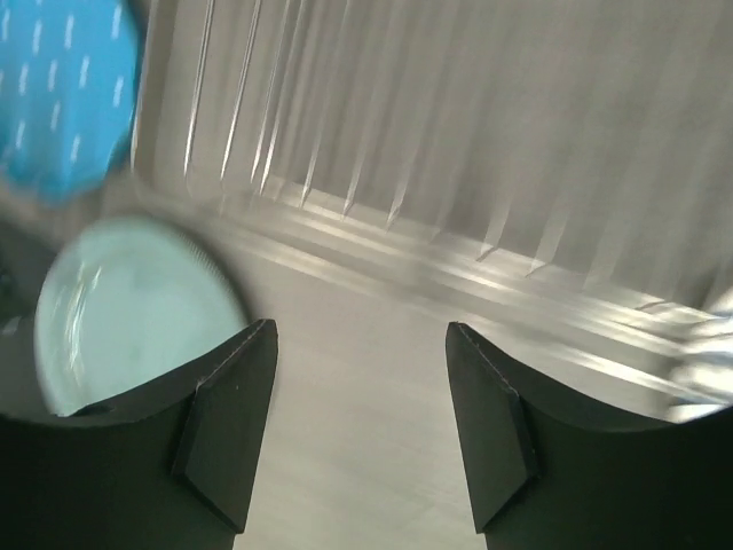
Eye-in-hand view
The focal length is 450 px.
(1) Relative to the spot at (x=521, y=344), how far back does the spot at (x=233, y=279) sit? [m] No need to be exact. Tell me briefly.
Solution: About 0.07 meters further away.
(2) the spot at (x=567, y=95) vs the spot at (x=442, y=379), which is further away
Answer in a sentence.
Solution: The spot at (x=442, y=379) sits farther back.
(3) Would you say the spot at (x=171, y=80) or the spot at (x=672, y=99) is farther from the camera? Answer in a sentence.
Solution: The spot at (x=171, y=80) is deeper.
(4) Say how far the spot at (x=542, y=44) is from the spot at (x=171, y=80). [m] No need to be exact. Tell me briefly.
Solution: approx 0.26 meters
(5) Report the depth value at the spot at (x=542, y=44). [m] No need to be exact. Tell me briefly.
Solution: About 0.25 meters.
